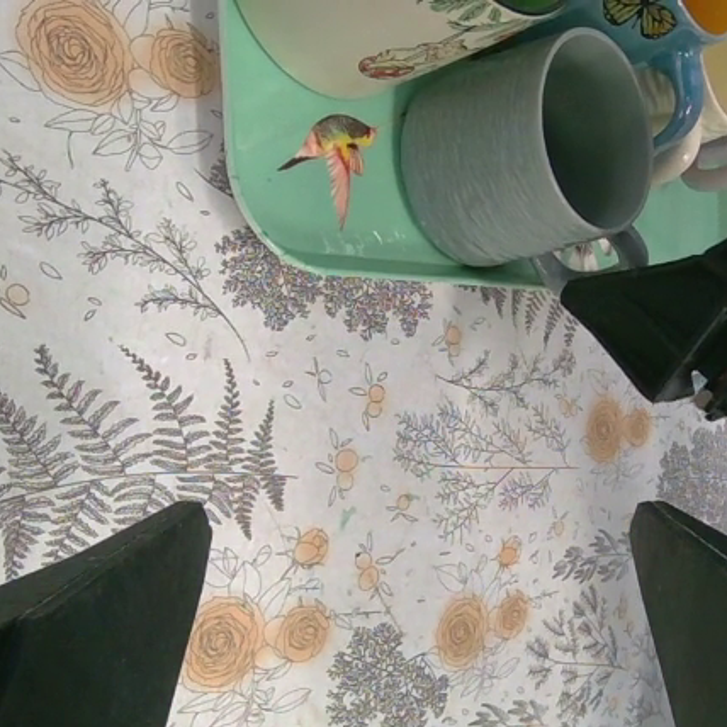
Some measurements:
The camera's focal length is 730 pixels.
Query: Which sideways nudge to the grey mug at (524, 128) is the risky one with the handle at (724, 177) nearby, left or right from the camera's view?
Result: right
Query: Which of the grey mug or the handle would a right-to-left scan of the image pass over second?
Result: the grey mug
